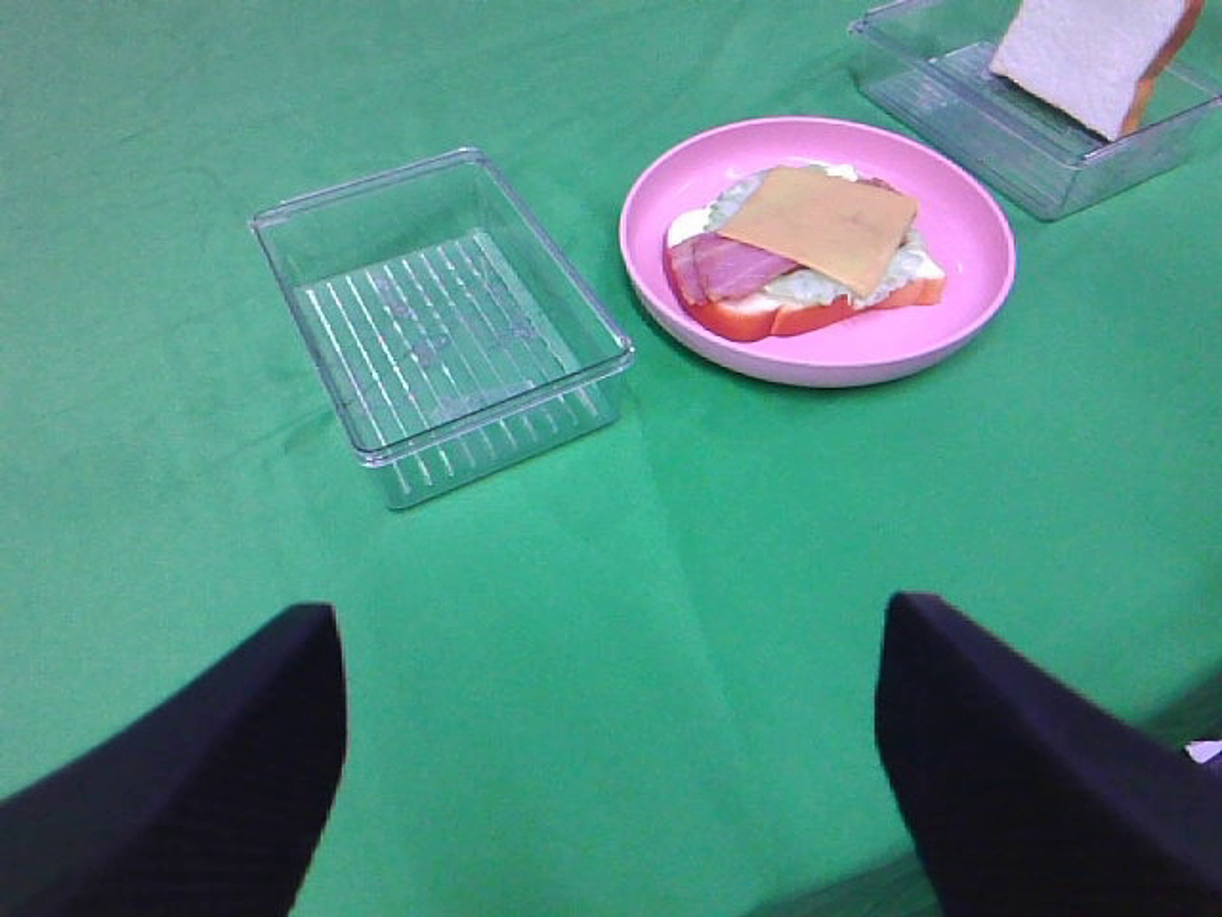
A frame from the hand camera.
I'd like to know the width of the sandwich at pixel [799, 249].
about 0.136 m
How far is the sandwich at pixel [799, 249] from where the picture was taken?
about 0.500 m
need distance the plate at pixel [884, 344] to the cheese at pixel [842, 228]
about 0.069 m
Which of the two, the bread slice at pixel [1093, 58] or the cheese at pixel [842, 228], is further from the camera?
the bread slice
